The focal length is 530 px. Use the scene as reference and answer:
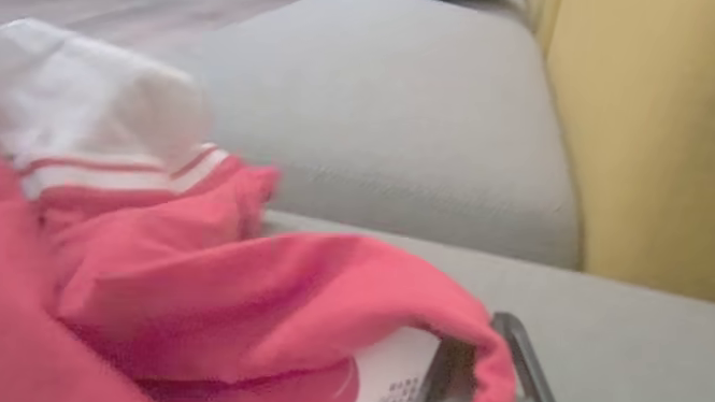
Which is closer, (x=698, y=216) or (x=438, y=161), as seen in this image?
(x=698, y=216)

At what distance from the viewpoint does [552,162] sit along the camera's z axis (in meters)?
0.618

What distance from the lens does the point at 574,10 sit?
1.070m

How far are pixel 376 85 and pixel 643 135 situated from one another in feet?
1.109

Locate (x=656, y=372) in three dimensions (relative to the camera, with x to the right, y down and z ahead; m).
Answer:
(0.161, 0.091, 0.254)

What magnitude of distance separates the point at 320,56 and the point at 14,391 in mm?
677

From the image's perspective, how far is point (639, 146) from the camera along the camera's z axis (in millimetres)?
468

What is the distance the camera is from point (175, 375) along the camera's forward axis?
156 mm

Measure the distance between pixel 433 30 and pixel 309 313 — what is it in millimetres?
1016

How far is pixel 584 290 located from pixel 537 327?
2.99 inches

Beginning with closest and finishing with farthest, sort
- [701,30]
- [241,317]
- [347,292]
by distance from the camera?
[347,292]
[241,317]
[701,30]

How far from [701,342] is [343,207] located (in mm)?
351

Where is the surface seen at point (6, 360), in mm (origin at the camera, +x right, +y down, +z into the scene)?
(-84, 39, 142)

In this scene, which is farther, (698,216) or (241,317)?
(698,216)

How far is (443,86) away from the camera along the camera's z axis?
74.6cm

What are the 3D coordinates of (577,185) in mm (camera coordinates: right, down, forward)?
(272, -24, 635)

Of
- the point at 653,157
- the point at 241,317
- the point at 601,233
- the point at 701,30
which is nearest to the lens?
the point at 241,317

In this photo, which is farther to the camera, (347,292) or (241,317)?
(241,317)

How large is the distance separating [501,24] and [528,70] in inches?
15.57

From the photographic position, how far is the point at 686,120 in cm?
40.7

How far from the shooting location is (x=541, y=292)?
1.060ft

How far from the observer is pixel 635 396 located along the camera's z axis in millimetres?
236

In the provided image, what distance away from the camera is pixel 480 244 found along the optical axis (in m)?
0.525
